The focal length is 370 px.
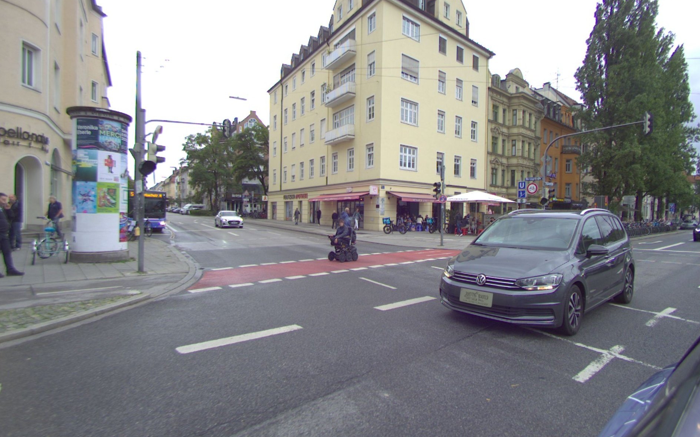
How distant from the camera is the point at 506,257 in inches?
198

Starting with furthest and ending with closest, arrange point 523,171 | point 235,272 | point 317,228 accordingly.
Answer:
1. point 523,171
2. point 317,228
3. point 235,272

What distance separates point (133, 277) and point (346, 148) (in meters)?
26.0

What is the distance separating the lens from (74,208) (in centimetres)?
1000

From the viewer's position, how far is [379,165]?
1122 inches

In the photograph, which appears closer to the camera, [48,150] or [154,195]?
[48,150]

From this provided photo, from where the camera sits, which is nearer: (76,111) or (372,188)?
(76,111)

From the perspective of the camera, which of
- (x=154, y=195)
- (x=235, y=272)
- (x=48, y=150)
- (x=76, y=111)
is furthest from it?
(x=154, y=195)

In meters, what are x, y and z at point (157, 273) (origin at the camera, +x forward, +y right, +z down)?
(8.59, -4.52, 1.25)

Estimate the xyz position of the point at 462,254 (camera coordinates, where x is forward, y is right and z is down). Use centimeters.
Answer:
(581, 177, 55)

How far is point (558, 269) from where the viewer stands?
15.2 ft

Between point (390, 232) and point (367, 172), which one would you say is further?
point (367, 172)

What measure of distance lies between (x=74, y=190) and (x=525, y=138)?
42.6m

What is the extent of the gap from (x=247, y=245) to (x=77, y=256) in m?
6.92

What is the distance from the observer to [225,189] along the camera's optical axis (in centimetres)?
6957

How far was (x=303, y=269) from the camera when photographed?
9.64 metres

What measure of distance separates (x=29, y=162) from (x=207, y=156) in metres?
54.5

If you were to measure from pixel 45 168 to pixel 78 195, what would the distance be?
8.53m

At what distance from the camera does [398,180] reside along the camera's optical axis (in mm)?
29108

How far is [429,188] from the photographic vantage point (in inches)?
1264

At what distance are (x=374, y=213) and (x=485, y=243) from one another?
75.5ft

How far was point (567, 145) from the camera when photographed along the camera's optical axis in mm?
52132

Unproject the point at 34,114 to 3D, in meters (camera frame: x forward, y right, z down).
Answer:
(15.01, -13.06, -4.16)
